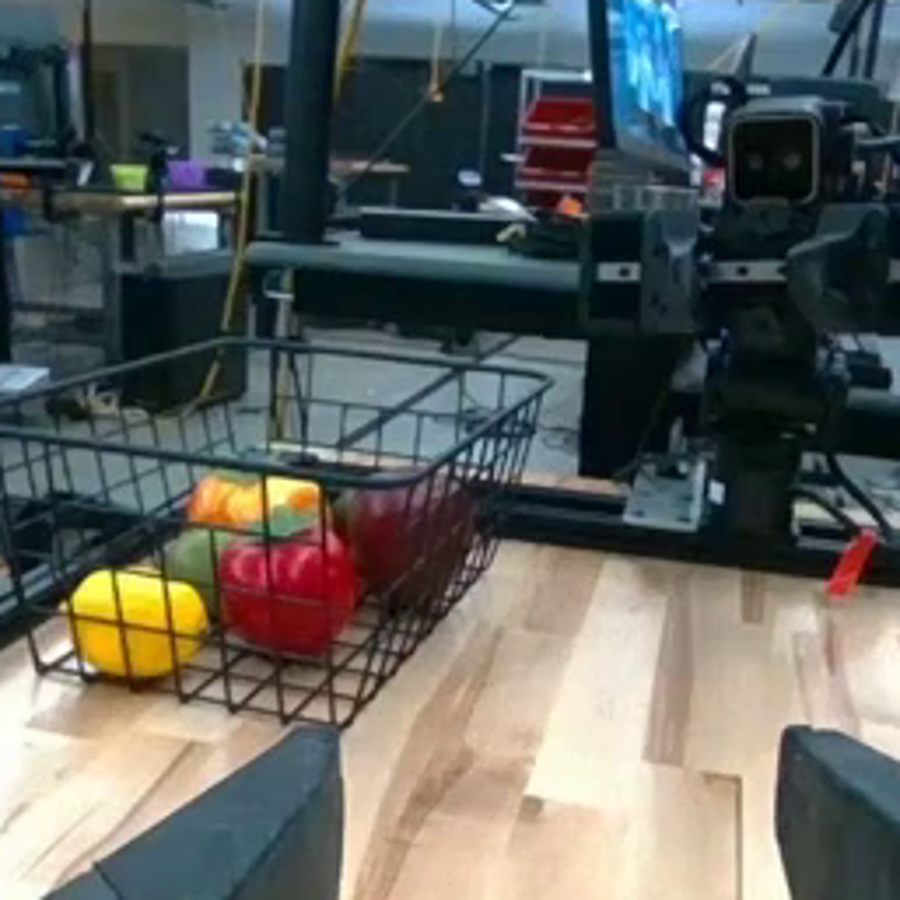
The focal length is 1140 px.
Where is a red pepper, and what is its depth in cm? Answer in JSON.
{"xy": [285, 576], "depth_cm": 54.5}
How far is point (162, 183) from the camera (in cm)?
455.5
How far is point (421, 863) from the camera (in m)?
0.417
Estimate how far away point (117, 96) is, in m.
4.630
